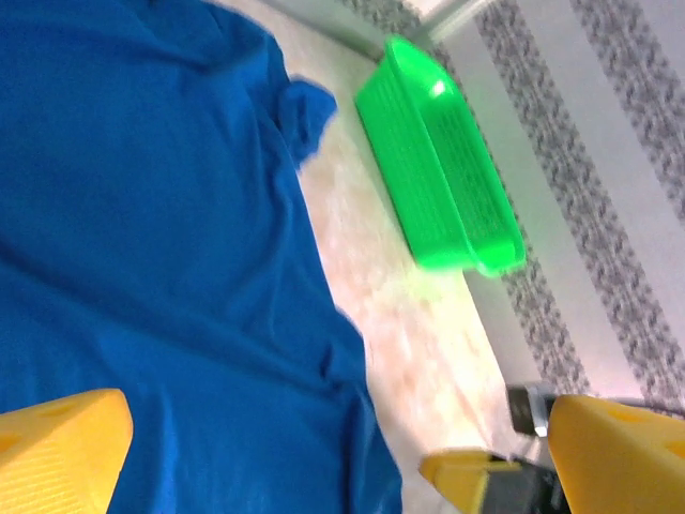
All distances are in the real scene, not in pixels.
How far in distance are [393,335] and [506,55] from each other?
0.547 metres

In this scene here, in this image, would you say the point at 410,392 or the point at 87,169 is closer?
the point at 87,169

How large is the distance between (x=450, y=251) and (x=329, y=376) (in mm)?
259

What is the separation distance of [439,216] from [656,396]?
440mm

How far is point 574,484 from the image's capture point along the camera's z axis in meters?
0.085

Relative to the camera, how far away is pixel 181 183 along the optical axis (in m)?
0.349

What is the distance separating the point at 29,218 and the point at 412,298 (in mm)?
441

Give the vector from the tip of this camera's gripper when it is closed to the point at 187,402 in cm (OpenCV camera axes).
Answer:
(-10.2, 6.3, 19.4)

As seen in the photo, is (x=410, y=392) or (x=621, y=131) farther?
(x=621, y=131)

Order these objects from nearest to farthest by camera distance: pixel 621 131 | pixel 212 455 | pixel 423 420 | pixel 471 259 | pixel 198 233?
pixel 212 455, pixel 198 233, pixel 423 420, pixel 471 259, pixel 621 131

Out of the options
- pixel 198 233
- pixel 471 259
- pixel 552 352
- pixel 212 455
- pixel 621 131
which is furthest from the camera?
pixel 552 352

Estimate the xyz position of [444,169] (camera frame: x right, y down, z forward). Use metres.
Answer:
(0.204, -0.170, 0.786)

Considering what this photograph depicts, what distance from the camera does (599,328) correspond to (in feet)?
2.191

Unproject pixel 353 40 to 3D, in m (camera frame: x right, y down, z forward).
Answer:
(0.033, -0.399, 0.759)

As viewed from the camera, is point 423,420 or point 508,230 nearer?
point 423,420

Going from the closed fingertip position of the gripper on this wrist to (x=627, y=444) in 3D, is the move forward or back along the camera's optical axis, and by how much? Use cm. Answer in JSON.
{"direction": "back", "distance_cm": 2.4}

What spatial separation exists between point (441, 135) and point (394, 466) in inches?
23.38

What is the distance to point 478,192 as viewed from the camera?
2.474 feet

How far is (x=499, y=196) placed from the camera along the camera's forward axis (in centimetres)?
73.7

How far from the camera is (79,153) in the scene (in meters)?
0.294

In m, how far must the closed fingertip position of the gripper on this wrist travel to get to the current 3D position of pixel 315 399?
0.284

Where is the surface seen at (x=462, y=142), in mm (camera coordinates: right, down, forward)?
(232, -214, 766)

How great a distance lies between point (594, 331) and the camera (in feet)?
2.206

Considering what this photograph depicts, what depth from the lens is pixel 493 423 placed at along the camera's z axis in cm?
61.7

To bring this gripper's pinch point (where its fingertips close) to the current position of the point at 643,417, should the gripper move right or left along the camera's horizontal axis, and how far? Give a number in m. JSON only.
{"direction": "right", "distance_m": 0.057}

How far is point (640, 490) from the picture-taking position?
67mm

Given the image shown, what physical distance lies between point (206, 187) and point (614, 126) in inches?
24.38
